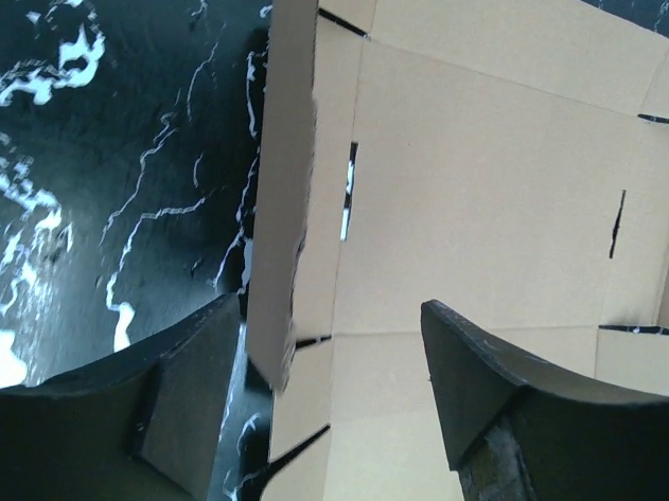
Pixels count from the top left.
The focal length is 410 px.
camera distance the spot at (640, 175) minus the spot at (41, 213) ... 15.9 centimeters
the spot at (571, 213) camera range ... 32.8 centimeters
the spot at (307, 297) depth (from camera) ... 25.2 centimeters
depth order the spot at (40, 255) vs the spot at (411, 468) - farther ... the spot at (411, 468)
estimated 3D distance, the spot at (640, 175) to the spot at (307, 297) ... 31.4 centimeters
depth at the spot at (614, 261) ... 35.7 centimeters
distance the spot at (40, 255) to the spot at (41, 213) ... 2.0 centimeters
